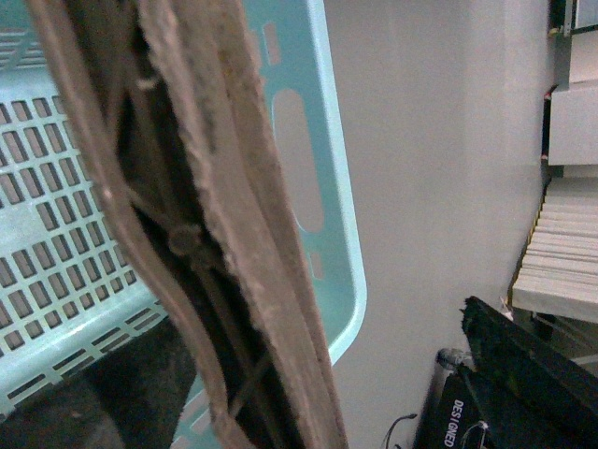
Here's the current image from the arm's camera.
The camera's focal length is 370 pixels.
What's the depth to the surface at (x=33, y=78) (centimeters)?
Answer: The surface at (x=33, y=78) lies at roughly 26.7 cm from the camera.
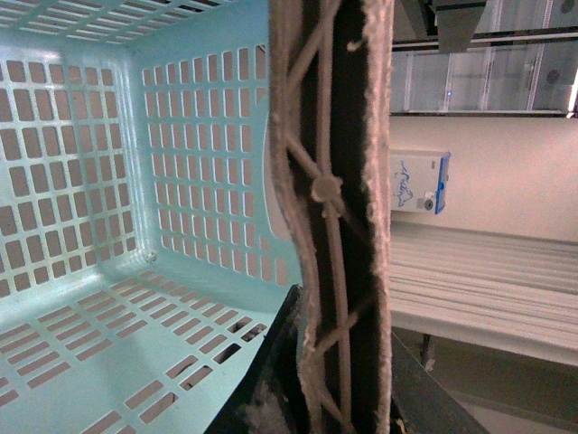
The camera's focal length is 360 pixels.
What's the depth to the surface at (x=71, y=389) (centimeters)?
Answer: The surface at (x=71, y=389) lies at roughly 22.8 cm from the camera.
